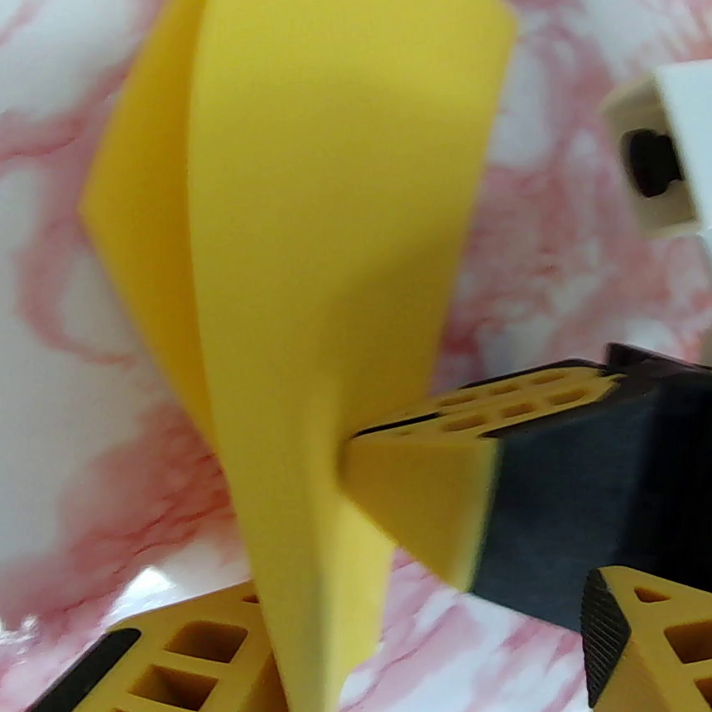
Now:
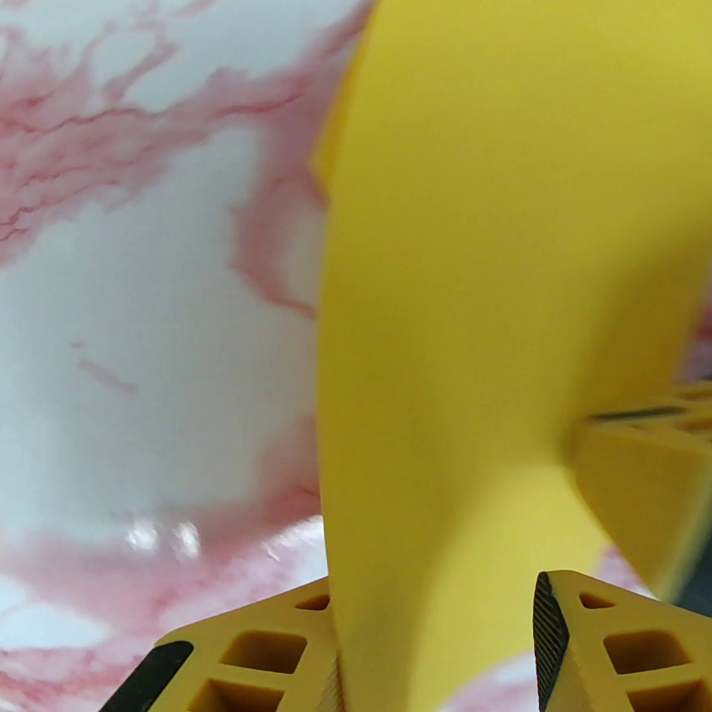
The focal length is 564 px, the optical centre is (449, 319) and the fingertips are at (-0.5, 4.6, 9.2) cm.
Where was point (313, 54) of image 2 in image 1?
[90, 96]
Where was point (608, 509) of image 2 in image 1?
[390, 517]
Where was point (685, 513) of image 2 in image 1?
[464, 510]
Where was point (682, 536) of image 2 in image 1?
[467, 531]
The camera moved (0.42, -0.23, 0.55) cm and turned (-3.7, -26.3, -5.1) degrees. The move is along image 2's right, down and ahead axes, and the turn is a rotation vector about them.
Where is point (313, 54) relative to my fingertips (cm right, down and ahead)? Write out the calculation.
Match in image 1: (90, 96)
Lens distortion: too large to triangulate
Depth ≈ 9.1 cm
Right of the camera ≈ -2.5 cm
Down from the camera ≈ -4.8 cm
Offset = (right, down, depth) − fingertips = (-2.5, -4.8, 9.1) − (-0.5, 4.6, 9.2) = (-2.0, -9.4, -0.1) cm
Would the fingertips close on that exact spot? no
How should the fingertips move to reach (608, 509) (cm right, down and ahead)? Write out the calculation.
Match in image 1: (390, 517)
Lens distortion: too large to triangulate
Depth ≈ 10.9 cm
Right of the camera ≈ 3.3 cm
Down from the camera ≈ 4.0 cm
Offset = (right, down, depth) − fingertips = (3.3, 4.0, 10.9) − (-0.5, 4.6, 9.2) = (3.8, -0.6, 1.7) cm
Would the fingertips close on that exact spot? no
